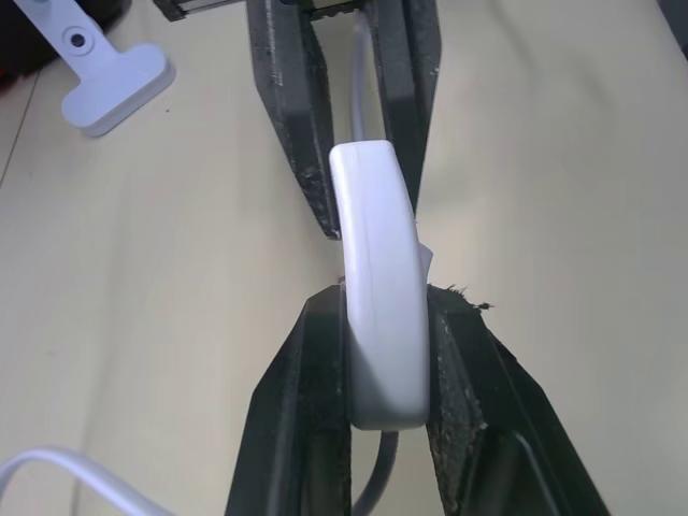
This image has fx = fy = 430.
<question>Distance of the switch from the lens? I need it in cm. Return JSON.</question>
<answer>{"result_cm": 7.3}</answer>
